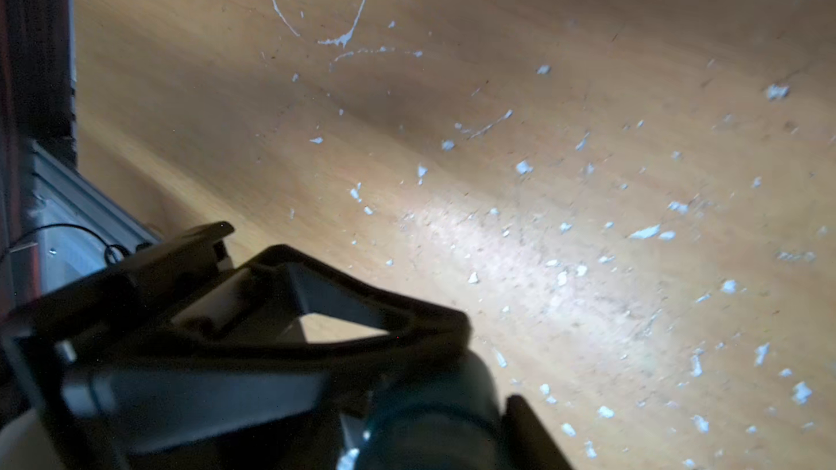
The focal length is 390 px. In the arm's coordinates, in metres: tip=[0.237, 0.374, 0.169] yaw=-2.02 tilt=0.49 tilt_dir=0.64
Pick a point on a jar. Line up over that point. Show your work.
Jar: pixel (427, 459)
Going straight down, the gripper lands at: (527, 227)
Gap right in the picture ≈ 0.012 m, after correcting for the viewing angle (in raw pixels, the point is left of the landing spot)
Gap up in the picture ≈ 0.014 m, after correcting for the viewing angle (in raw pixels, the point is below the landing spot)
Picture right, in the arm's axes = (cos(yaw), sin(yaw)) = (cos(-2.02), sin(-2.02)) = (-0.434, -0.901)
Picture up, in the arm's axes = (-sin(yaw), cos(yaw)) = (0.901, -0.434)
Move = gap right × picture right + gap up × picture up = 0.012 × (-0.434, -0.901) + 0.014 × (0.901, -0.434) = (0.007, -0.017) m
Target = tip + move = (0.237, 0.374) + (0.007, -0.017) = (0.244, 0.357) m
Distance to move = √(0.007² + (-0.017)²) = 0.018 m
Lined up to begin with (within 0.02 m)? 0.018 < 0.02, so yes
